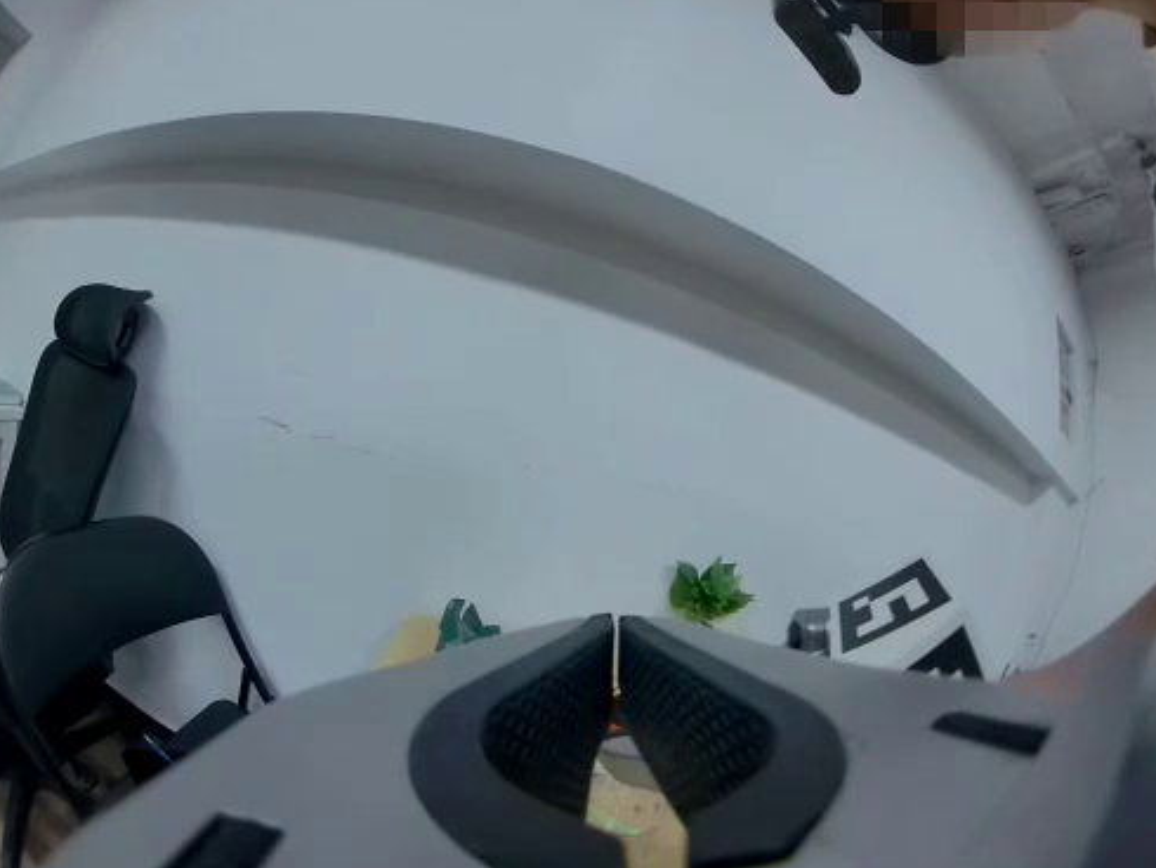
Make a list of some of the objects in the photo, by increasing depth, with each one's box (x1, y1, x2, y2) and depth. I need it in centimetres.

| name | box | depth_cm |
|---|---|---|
| dark green object | [436, 599, 500, 651] | 43.2 |
| yellow object | [375, 613, 439, 670] | 47.8 |
| green plant | [670, 557, 755, 625] | 65.5 |

